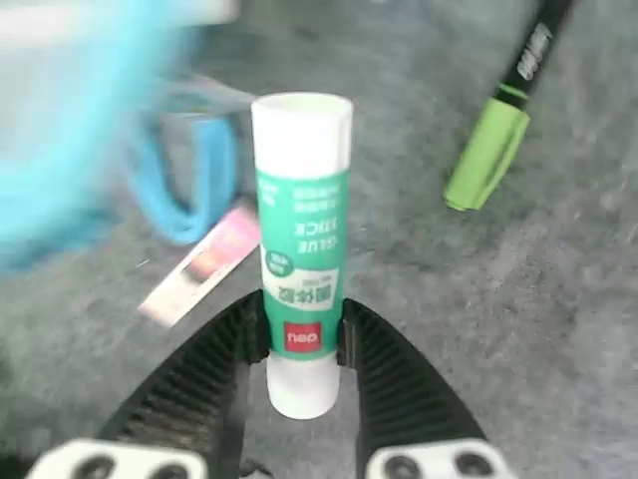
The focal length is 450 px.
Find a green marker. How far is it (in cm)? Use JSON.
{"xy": [495, 136], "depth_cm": 16.1}
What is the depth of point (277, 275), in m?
0.11
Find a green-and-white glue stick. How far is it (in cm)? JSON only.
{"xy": [302, 240], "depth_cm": 10.4}
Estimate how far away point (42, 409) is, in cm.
21.6
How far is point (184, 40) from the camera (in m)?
0.15
